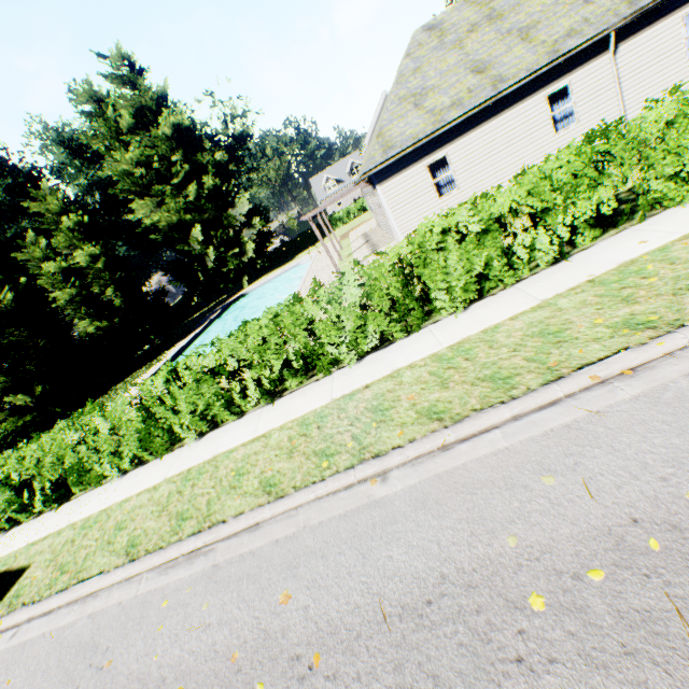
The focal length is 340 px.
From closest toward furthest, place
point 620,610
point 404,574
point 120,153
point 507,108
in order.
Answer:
1. point 620,610
2. point 404,574
3. point 507,108
4. point 120,153

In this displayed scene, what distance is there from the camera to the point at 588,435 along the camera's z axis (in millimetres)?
3428

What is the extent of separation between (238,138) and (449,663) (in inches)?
1804

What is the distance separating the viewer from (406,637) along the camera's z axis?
2.74 m

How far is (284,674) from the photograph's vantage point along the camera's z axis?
296cm

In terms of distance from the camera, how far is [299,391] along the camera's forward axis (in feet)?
24.7

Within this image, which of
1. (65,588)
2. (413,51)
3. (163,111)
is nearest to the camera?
(65,588)

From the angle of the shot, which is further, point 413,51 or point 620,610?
point 413,51

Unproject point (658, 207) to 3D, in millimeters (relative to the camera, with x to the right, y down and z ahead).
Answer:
(5700, -2493, 6258)

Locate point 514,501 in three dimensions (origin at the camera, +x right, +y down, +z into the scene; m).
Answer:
(1.59, 1.47, 3.24)

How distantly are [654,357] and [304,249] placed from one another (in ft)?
146

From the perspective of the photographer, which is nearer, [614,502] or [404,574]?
[614,502]

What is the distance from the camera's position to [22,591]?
616cm

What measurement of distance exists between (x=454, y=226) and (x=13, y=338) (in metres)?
29.3

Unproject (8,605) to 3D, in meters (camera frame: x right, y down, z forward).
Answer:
(-5.86, 4.54, 6.00)

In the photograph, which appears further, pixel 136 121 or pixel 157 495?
pixel 136 121

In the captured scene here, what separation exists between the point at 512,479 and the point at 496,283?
4516 millimetres

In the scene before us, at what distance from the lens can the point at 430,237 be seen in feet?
21.5

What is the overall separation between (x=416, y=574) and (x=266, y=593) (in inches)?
68.1

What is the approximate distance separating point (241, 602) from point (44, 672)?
305cm

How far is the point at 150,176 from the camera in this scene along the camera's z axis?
33.8 meters

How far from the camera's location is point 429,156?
46.2 feet

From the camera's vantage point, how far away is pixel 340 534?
3906 millimetres
